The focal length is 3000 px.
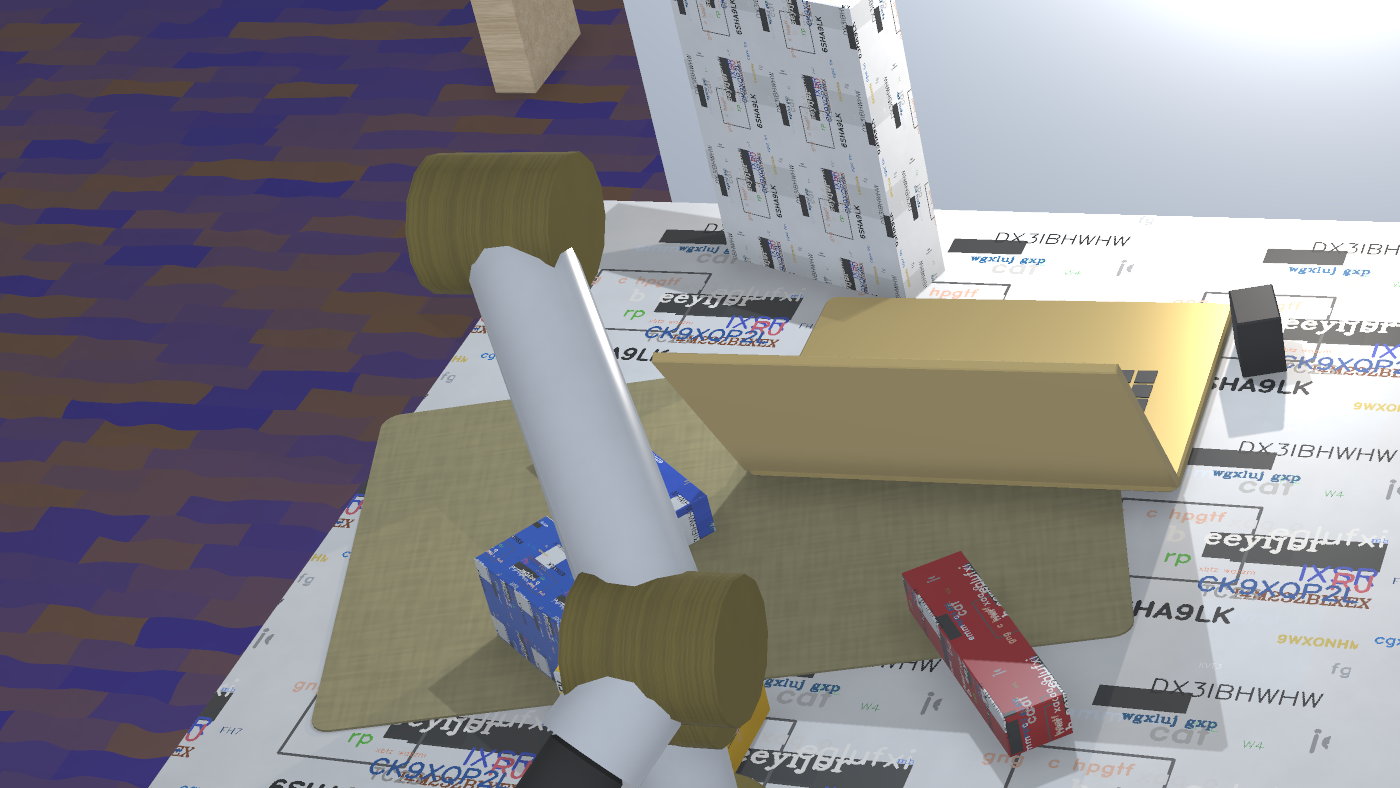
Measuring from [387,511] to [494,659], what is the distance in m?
0.24

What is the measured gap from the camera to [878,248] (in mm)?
2532

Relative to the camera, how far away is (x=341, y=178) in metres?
4.20

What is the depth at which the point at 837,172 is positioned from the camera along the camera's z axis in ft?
8.24

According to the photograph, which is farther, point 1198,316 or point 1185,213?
point 1185,213

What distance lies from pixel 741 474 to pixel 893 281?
0.833ft

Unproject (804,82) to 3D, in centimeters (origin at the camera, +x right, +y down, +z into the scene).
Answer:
(8.6, -25.6, 247.3)

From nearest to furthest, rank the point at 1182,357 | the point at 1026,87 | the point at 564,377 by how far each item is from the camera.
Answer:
the point at 564,377 → the point at 1182,357 → the point at 1026,87

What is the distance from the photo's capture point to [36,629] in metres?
3.47

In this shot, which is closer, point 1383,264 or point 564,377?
point 564,377

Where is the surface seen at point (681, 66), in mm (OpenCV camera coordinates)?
(-18, -322, 2956)

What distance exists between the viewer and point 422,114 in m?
4.31

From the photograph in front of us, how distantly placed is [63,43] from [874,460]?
9.035ft

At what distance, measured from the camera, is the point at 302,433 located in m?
3.69

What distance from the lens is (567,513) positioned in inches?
63.86

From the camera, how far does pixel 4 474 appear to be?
147.75 inches

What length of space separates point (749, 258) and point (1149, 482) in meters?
0.53
